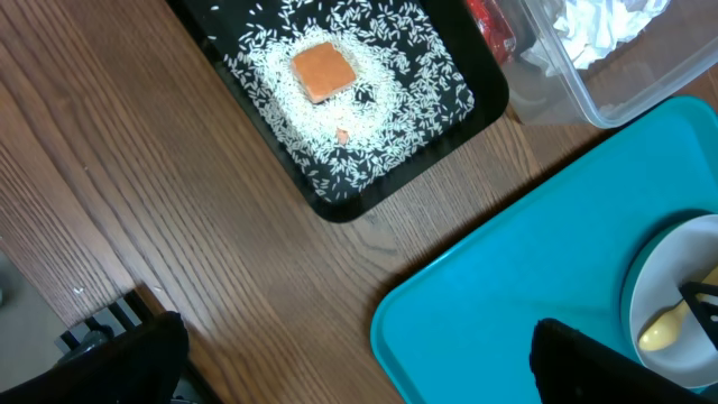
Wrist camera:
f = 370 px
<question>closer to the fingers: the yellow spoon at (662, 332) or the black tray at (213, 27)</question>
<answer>the black tray</answer>
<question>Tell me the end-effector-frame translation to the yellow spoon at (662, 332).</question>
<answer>321 mm to the right, then 219 mm down, then 213 mm forward</answer>
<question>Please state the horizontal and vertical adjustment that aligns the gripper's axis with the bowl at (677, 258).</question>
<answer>336 mm to the right, then 149 mm down</answer>
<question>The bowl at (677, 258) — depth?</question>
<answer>383 mm</answer>
